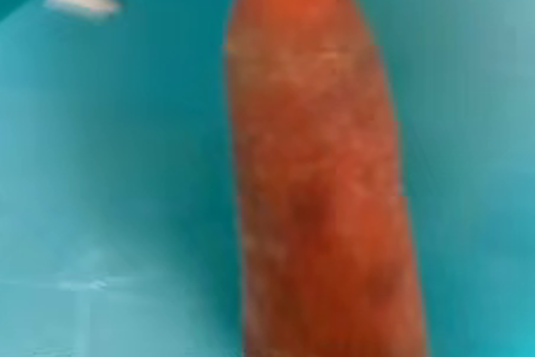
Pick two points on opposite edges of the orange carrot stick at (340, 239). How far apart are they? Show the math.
Actual size ≈ 1.8 cm
Endpoints: (243, 244), (411, 236)
Size in pixels = √((411 − 243)² + (244 − 236)²) = 168 px
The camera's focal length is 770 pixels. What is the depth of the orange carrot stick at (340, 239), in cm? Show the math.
Depth = focal length × actual size / size in pixels = 770 × 1.8 / 168 = 8.2 cm
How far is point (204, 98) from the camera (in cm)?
9.2
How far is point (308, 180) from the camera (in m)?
0.078
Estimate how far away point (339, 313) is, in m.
0.079
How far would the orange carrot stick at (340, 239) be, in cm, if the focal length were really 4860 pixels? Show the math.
Depth = focal length × actual size / size in pixels = 4860 × 1.8 / 168 = 52.1 cm
